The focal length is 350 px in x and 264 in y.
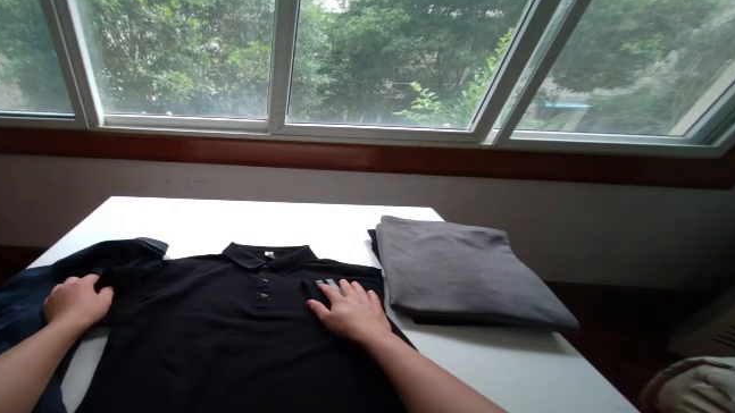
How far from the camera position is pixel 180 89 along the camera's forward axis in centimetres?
496.8

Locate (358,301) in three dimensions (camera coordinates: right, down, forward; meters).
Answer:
(-0.011, 0.191, 0.539)

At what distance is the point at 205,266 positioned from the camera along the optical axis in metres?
0.60

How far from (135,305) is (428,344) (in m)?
0.45

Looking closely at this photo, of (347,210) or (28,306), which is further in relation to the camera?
(347,210)

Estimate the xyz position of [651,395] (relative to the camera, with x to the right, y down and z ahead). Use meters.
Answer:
(0.864, 0.805, 1.336)

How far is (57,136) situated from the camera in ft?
3.97

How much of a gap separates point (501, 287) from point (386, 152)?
3.512ft

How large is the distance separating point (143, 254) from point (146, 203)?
365mm

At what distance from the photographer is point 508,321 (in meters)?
0.61

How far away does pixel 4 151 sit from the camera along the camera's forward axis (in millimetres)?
1169

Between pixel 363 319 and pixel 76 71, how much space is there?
1.37 m

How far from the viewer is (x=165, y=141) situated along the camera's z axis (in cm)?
138.3

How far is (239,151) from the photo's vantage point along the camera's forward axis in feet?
4.97

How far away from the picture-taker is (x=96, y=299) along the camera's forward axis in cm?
40.3

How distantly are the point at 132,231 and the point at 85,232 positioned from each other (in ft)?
0.39

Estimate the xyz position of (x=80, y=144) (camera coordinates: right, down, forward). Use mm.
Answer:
(-1155, -371, 1266)

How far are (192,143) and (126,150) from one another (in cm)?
29.8

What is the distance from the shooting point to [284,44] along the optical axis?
1.18 m
